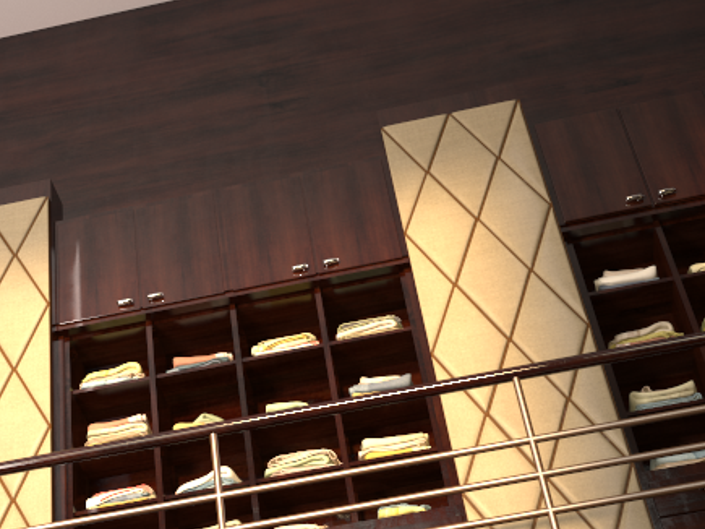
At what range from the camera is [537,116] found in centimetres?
665

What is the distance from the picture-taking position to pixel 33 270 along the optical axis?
604 centimetres

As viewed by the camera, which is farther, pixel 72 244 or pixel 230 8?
pixel 230 8

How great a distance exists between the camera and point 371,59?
7.00 m

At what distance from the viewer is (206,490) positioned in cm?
548

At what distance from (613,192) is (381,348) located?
1.13 m

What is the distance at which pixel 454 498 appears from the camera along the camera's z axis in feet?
17.4

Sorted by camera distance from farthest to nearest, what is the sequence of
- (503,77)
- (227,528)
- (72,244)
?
(503,77) → (72,244) → (227,528)

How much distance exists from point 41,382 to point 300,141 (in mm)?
1789

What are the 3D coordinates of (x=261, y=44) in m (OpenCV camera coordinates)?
(-0.45, -1.10, 7.17)

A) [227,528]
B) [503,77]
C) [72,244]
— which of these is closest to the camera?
[227,528]

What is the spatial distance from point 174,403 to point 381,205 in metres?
1.19

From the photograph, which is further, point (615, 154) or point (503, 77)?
point (503, 77)

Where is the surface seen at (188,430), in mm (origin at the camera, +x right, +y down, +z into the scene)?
(-527, 533, 4639)

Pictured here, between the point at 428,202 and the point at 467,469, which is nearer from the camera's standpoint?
the point at 467,469

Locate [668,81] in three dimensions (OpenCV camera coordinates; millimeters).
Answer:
(1426, -832, 6657)

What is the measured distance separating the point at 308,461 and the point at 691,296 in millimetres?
1661

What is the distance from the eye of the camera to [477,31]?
701 centimetres

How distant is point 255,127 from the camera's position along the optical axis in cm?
684

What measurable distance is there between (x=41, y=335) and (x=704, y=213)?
2.72 meters

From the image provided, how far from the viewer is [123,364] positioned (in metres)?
6.15

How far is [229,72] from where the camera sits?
7.08 m

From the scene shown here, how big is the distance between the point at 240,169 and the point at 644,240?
187cm
